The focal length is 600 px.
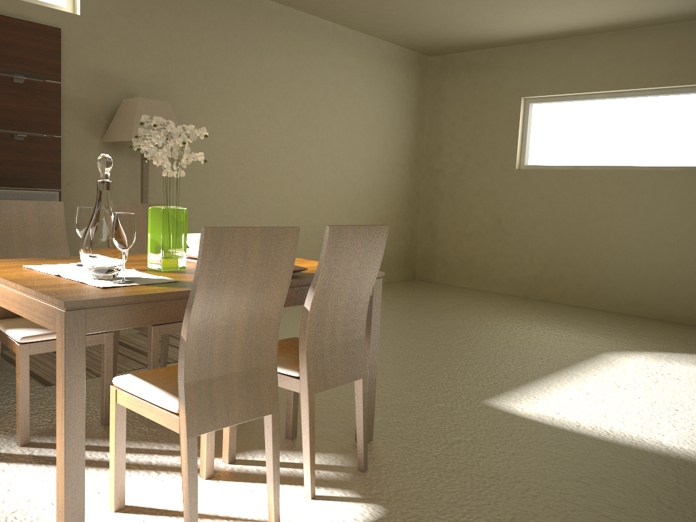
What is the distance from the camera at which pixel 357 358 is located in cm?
243

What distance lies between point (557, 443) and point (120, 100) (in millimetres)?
4186

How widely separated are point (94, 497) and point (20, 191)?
8.98 ft

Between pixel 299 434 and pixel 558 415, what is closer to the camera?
pixel 299 434

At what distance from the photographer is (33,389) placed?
324cm

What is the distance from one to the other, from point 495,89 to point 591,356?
3974mm

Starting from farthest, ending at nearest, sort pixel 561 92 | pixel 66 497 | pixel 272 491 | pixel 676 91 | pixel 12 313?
pixel 561 92 → pixel 676 91 → pixel 12 313 → pixel 272 491 → pixel 66 497

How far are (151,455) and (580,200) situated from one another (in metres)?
5.63

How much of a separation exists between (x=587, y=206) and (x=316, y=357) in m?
5.33

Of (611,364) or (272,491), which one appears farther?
(611,364)

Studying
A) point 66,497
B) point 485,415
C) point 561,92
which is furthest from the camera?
point 561,92

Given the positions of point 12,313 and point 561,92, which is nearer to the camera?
point 12,313

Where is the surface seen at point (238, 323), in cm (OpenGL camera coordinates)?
(-34, -20, -188)

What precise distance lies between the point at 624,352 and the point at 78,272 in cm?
415

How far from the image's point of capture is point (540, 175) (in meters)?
7.05

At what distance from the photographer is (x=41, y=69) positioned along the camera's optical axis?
4.47 m

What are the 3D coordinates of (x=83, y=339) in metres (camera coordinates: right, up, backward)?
(-0.76, -0.23, -1.74)

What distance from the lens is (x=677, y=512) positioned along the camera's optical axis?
7.47ft

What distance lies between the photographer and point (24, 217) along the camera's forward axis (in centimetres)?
289

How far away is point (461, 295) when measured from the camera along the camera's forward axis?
7205mm

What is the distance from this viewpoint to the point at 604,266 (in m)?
6.59

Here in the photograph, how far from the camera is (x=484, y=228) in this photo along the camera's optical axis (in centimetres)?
757

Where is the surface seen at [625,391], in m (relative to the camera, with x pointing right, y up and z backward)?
(1.73, -0.81, -3.75)
